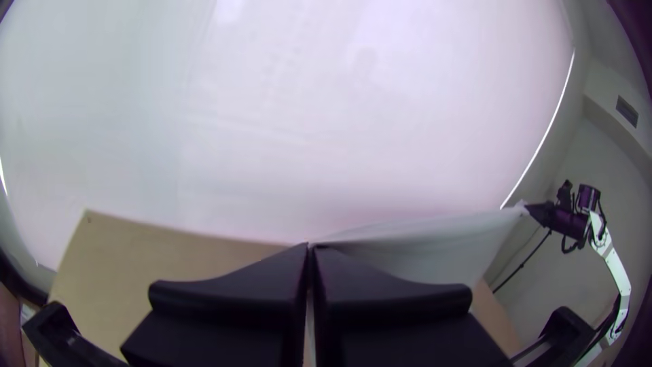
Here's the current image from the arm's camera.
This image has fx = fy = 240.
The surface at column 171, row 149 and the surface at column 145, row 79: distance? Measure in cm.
12.2 cm

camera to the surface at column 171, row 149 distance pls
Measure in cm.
32.4 cm

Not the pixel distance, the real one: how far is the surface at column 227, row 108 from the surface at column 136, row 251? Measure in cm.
30.0 cm

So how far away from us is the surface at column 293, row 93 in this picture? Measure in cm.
33.0 cm

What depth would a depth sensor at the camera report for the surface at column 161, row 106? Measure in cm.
27.9 cm

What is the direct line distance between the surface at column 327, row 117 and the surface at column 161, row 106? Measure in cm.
26.0 cm

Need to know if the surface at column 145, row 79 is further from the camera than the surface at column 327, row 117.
No

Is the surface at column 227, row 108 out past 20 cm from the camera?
Yes

